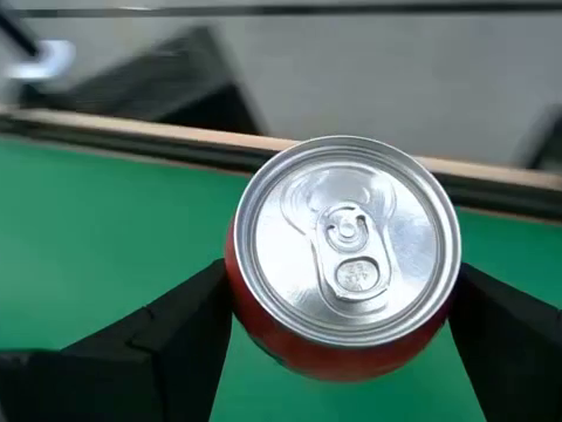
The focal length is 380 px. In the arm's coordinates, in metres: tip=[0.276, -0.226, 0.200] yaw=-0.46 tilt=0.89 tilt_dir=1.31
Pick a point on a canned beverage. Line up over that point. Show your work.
Canned beverage: pixel (343, 244)
Where the gripper would land: (342, 277)
Offset right in the picture ≈ 0.004 m
Offset up in the picture ≈ -0.001 m
Picture right, in the arm's axes = (cos(yaw), sin(yaw)) = (cos(-0.46), sin(-0.46)) = (0.896, -0.444)
Picture up, in the arm's axes = (-sin(yaw), cos(yaw)) = (0.444, 0.896)
Move = offset right × picture right + offset up × picture up = 0.004 × (0.896, -0.444) + (-0.001) × (0.444, 0.896) = (0.003, -0.003) m
Target = tip + move = (0.276, -0.226) + (0.003, -0.003) = (0.279, -0.229) m
Distance to move = √(0.003² + (-0.003)²) = 0.004 m
Lined up before the move (within 0.02 m)? 0.004 < 0.02, so yes
